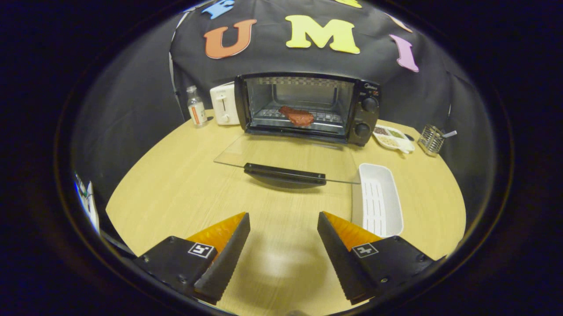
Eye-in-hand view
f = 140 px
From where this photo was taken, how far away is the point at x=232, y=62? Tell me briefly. From where the picture was taken, the point at x=232, y=62 is about 503 mm away.
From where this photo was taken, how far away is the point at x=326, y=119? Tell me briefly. From where the picture was taken, the point at x=326, y=119 is about 375 mm away.
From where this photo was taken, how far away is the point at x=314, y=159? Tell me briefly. From where the picture was taken, the point at x=314, y=159 is about 307 mm away.
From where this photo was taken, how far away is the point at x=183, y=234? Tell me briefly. From where the picture was taken, the point at x=183, y=234 is about 147 mm away.
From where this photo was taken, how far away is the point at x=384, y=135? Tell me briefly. From where the picture was taken, the point at x=384, y=135 is about 378 mm away.
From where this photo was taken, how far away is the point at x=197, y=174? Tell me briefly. From where the picture was taken, the point at x=197, y=174 is about 267 mm away.
